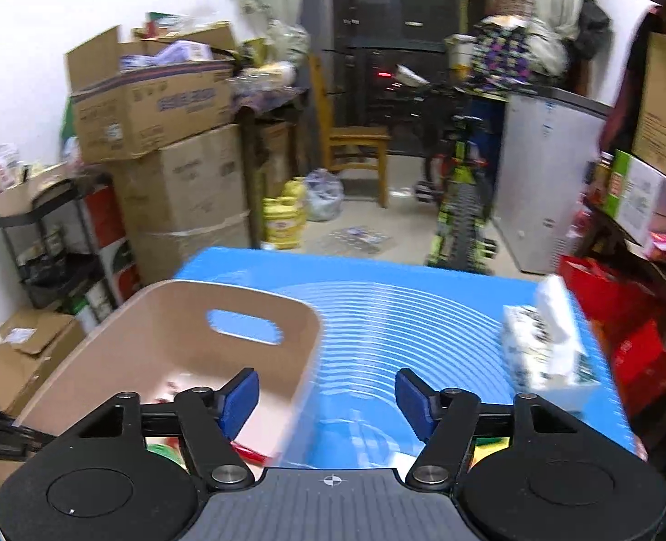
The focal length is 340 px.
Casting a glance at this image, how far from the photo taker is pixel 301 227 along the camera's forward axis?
1735mm

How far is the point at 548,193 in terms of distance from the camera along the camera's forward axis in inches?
46.77

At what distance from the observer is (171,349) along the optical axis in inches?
13.76

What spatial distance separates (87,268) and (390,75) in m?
2.83

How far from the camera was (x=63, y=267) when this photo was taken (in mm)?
854

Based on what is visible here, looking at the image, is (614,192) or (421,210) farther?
(421,210)

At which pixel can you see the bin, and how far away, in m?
(175,323), 0.341 m

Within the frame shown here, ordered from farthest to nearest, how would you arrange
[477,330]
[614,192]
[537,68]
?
1. [537,68]
2. [614,192]
3. [477,330]

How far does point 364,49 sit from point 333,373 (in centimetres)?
308.3

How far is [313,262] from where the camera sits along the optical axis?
585 millimetres

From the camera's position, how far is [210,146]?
1.00 meters

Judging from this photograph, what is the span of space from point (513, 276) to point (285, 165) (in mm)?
1239

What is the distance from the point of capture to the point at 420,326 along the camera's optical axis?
1.448ft

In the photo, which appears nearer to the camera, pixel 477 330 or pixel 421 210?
pixel 477 330

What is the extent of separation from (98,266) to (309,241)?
37.82 inches

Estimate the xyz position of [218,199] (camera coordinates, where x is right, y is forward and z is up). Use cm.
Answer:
(-38.7, 110.0, 24.6)

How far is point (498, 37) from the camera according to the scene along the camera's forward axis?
1448mm

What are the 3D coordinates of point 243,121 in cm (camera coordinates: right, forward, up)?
(-32.3, 112.8, 54.6)

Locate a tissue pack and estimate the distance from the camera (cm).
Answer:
[544,346], 32.1 cm
